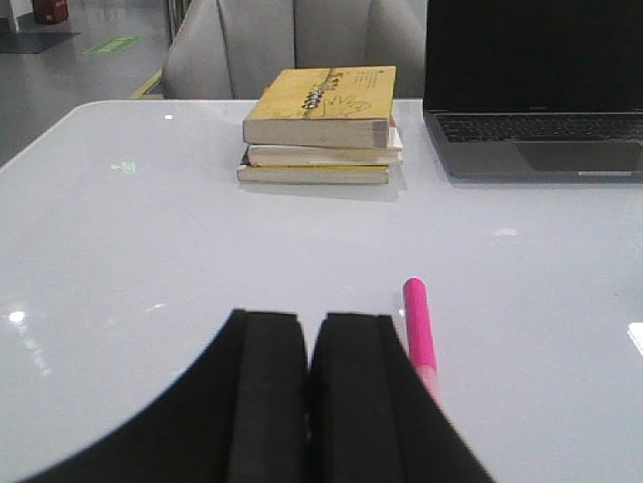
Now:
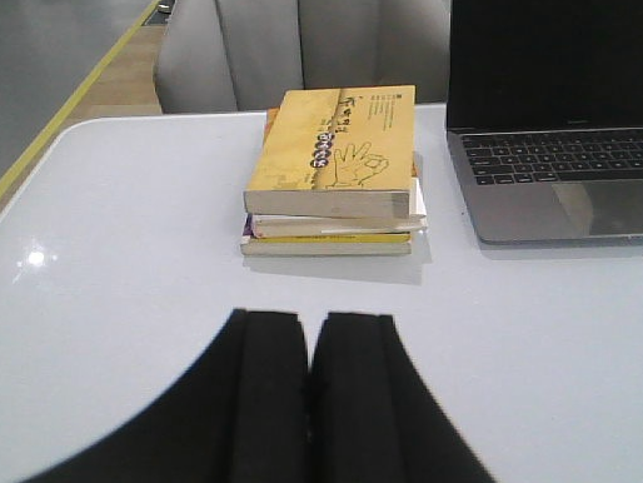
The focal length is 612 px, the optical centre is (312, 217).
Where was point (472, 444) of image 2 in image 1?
[436, 292]
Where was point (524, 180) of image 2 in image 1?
[490, 140]
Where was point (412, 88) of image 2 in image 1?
[393, 68]
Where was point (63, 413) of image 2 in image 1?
[73, 271]
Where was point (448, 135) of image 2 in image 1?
[425, 115]
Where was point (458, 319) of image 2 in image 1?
[428, 223]
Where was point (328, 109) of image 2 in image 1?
[319, 79]
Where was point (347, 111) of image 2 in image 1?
[335, 80]
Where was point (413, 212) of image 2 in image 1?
[391, 145]
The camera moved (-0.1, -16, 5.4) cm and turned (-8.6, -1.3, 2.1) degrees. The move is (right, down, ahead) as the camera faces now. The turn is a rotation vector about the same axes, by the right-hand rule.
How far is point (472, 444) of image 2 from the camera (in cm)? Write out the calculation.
In image 1: (436, 292)
Lens distortion: small
Without the rotation = (436, 292) rotated by (8.6, 1.3, -2.1) degrees = (451, 195)
Parallax in y = 195 - 444 = -249 px
Pixels from centre = 195 - 217 = -22 px
Depth = (focal length * move down - pixels from centre * move ahead) / parallax = (612 * (-16) - (-22) * 5.4) / (-249) = (-9792 - (-118.8)) / (-249) = -9673.2 / (-249) = 38.8 cm
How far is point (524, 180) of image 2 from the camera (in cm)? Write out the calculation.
In image 1: (490, 140)
Lens distortion: small
Without the rotation = (490, 140) rotated by (8.6, 1.3, -2.1) degrees = (506, 36)
Parallax in y = 36 - 180 = -144 px
Pixels from centre = 36 - 217 = -181 px
Depth = (focal length * move down - pixels from centre * move ahead) / parallax = (612 * (-16) - (-181) * 5.4) / (-144) = (-9792 - (-977.4)) / (-144) = -8814.6 / (-144) = 61.2 cm
